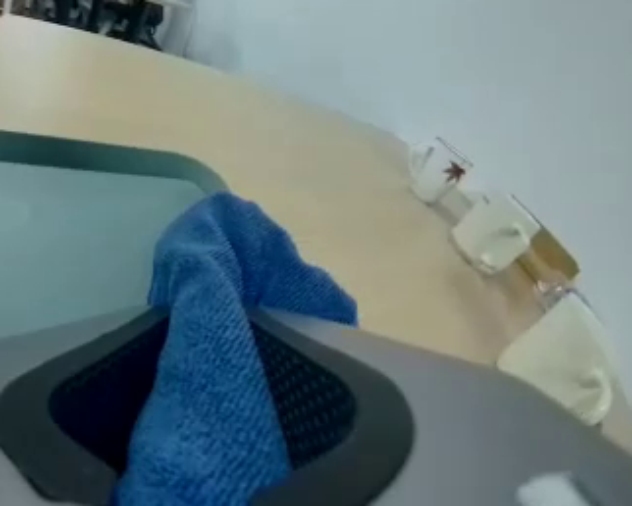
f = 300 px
Operator: Checking: how far is the spot at pixel <358, 67> from my camera right now? Answer in a sentence.
Robot: The spot at pixel <358, 67> sits about 95.9 centimetres away.
Operator: How far away does the cloth seen at <205, 397> sit from the point where this was shot? Tell me briefly.
Robot: Estimated at 7.9 centimetres.
Operator: Let me know the depth of the spot at pixel <373, 0>. Answer in a sentence.
Robot: It's 85.5 centimetres away.
Operator: So how far away from us is the spot at pixel <483, 87> in this picture? Tell me briefly.
Robot: Approximately 71.8 centimetres.
Operator: What's the camera's distance to the spot at pixel <409, 244>? Tell me briefly.
Robot: About 34.5 centimetres from the camera.
